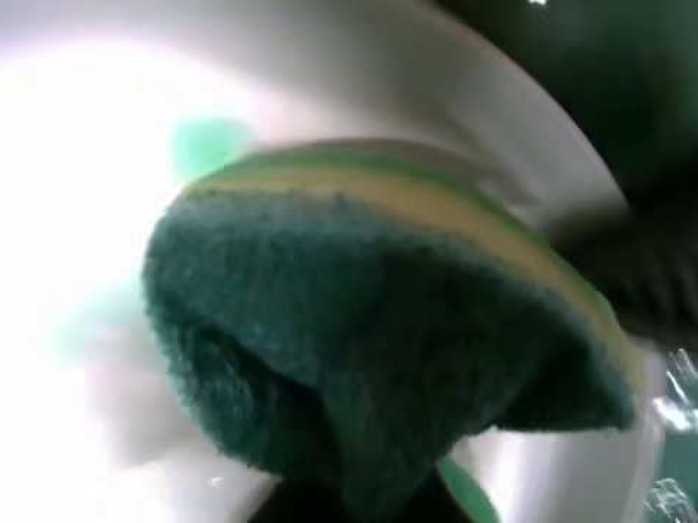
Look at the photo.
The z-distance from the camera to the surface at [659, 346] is 0.09 meters.
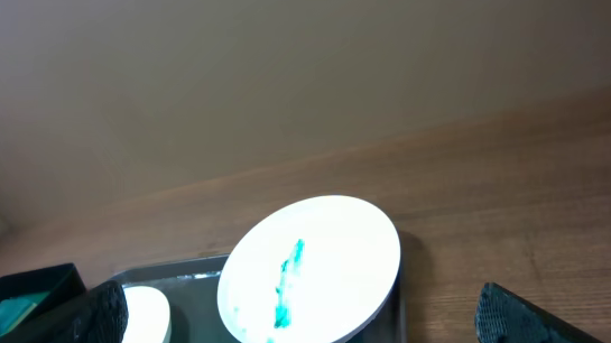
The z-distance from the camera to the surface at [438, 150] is 0.52 meters.
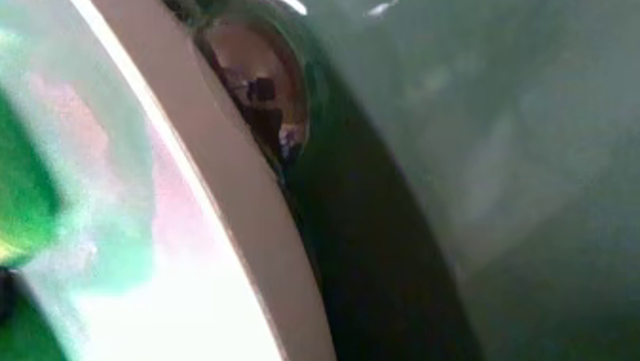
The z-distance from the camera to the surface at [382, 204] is 0.08 meters.
